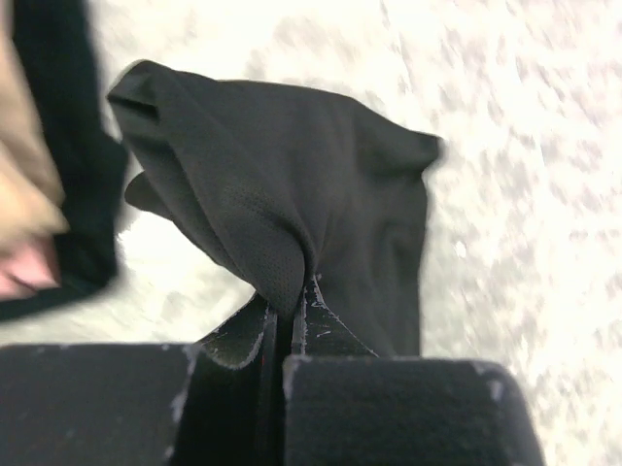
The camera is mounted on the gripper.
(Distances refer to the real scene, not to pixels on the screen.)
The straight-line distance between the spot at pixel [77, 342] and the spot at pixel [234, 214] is 21.0 centimetres.
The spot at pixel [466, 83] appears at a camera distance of 30.8 centimetres.
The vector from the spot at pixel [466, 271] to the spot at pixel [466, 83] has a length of 15.3 centimetres.
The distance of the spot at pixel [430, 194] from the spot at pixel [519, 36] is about 15.8 centimetres.
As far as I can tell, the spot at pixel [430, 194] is 30.1 centimetres from the camera.
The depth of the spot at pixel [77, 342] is 26.2 centimetres.
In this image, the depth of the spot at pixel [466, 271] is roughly 30.4 centimetres.
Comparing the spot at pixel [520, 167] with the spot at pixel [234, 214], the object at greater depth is the spot at pixel [520, 167].
